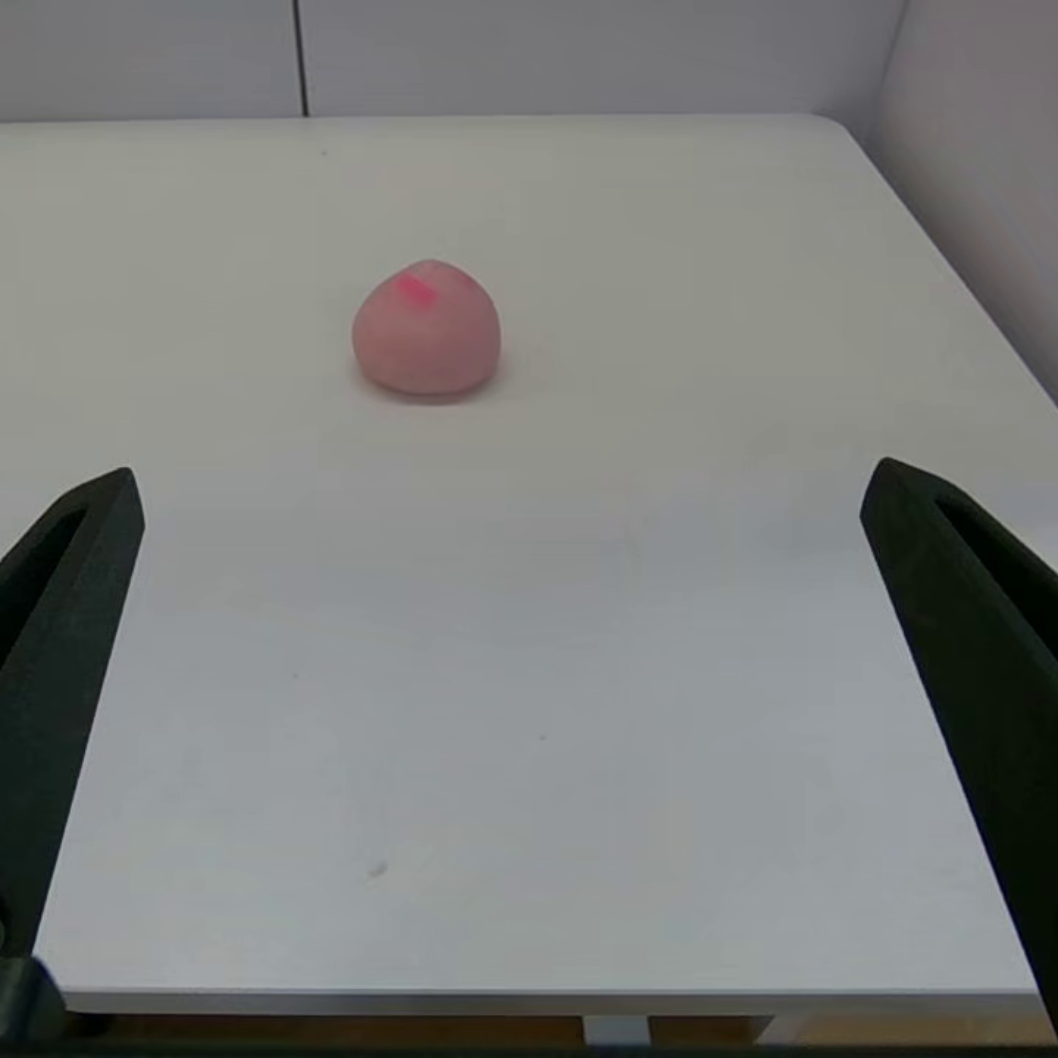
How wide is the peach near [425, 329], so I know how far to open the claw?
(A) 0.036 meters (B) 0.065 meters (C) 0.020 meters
(B)
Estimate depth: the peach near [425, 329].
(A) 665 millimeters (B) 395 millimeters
(B)
